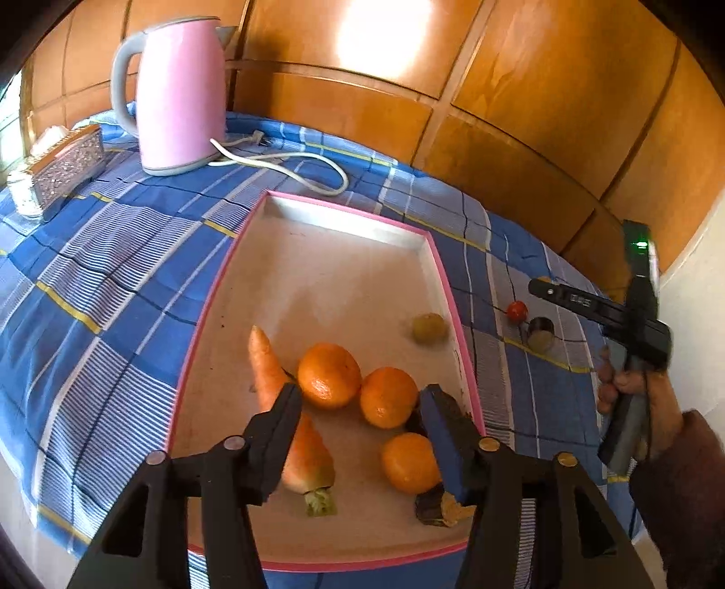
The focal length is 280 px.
1. I'd like the distance from the camera to the yellow-green fruit located at [428, 327].
Approximately 22.3 centimeters.
2. What's the camera depth reading for pixel [485, 337]?
It's about 26.9 centimeters away.
3. Looking from the camera, how much further away is the wooden panel wall located at [521, 113] than pixel [170, 234]?
That's about 9.5 centimeters.
4. Guess how far the pink-rimmed tray located at [362, 294] is from the lens.
24.6 centimeters.
5. Find the depth of the small red fruit located at [517, 311].
Depth: 29.2 centimeters.
